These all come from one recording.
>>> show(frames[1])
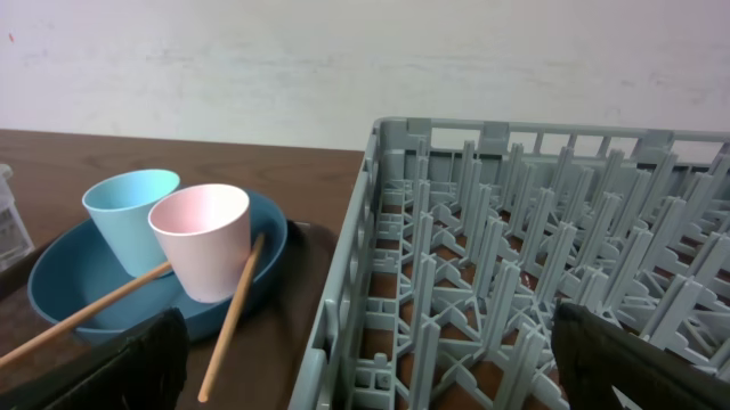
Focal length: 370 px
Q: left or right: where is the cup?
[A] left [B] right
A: A
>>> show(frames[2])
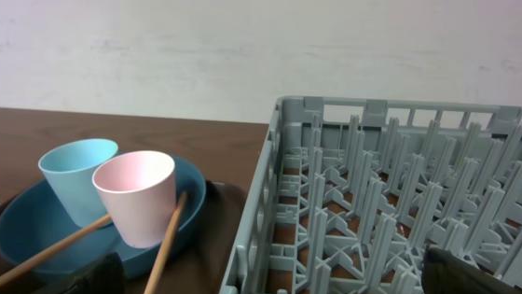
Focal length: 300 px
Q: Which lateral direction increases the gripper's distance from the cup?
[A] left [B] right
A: B
